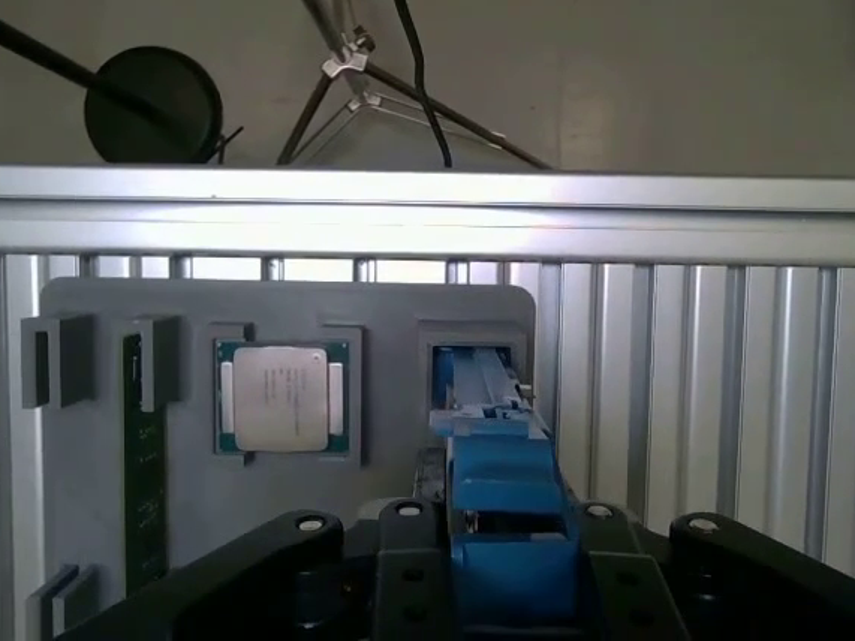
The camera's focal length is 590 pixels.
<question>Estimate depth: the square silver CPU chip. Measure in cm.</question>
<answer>23.1 cm</answer>
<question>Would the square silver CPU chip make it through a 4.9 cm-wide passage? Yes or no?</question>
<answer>yes</answer>
